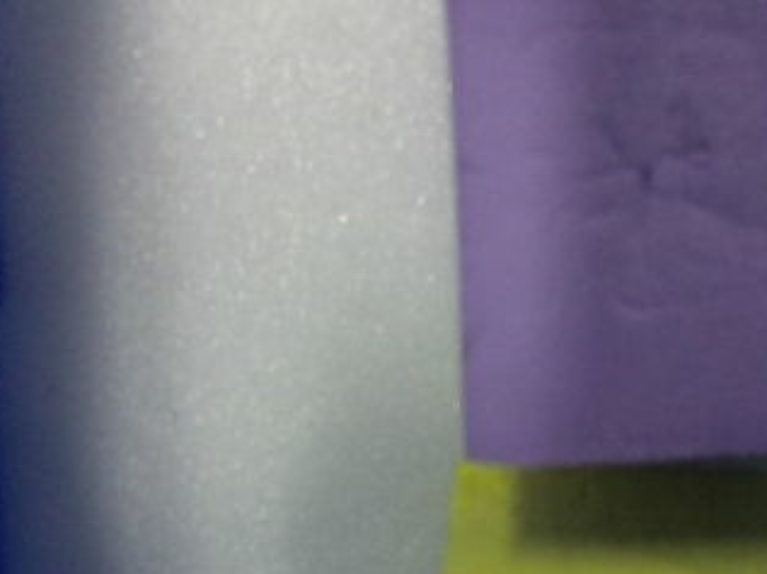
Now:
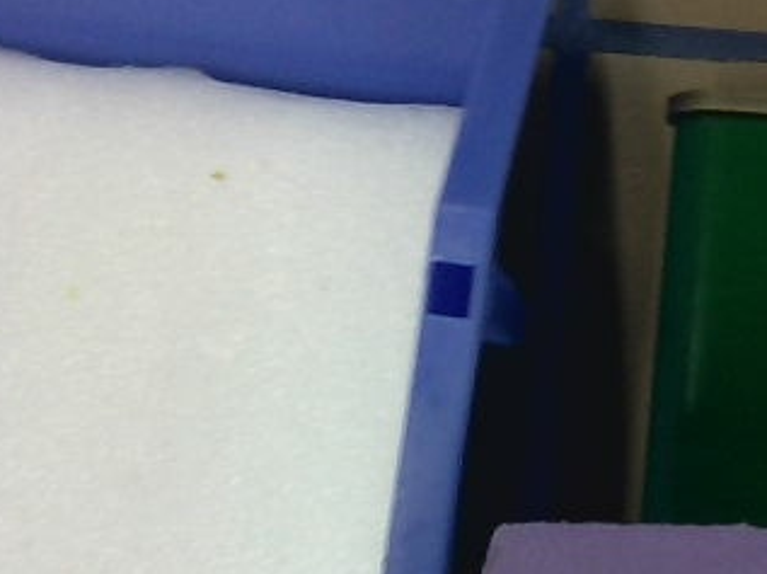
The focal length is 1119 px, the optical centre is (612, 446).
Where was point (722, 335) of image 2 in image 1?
out of view
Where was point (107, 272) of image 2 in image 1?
out of view
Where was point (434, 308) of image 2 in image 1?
out of view
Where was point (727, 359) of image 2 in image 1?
out of view
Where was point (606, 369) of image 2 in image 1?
out of view
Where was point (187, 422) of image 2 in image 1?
out of view
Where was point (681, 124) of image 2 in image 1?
out of view
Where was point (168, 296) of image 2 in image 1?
out of view
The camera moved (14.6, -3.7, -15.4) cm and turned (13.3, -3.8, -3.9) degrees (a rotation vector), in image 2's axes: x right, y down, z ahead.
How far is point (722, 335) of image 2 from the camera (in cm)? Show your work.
Match in image 1: out of view, so can't triangulate
Depth by eye ≈ 28.5 cm
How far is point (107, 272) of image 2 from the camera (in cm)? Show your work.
Match in image 1: out of view, so can't triangulate
Depth by eye ≈ 32.0 cm
